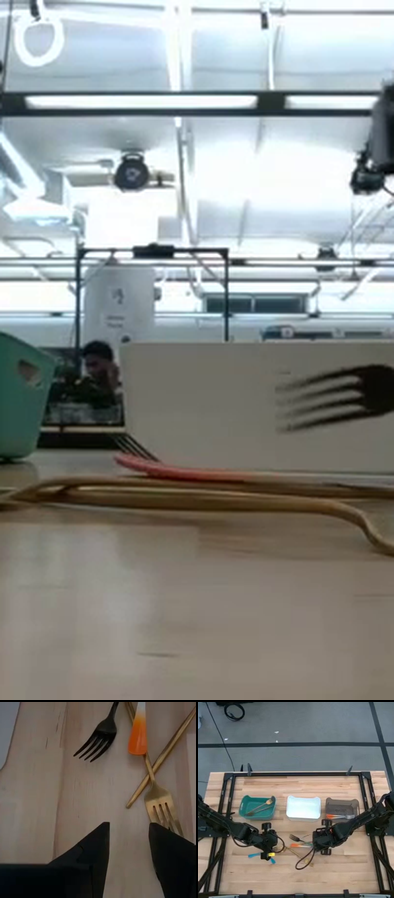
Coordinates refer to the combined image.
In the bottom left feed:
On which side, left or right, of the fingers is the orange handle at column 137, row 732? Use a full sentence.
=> Horizontally, the orange handle at column 137, row 732 is offset from the gripper to the right.
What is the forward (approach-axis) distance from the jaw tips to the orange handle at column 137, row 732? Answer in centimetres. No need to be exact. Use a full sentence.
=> The orange handle at column 137, row 732 lies ahead of the gripper tips, along the gripper axis, by 10 centimetres.
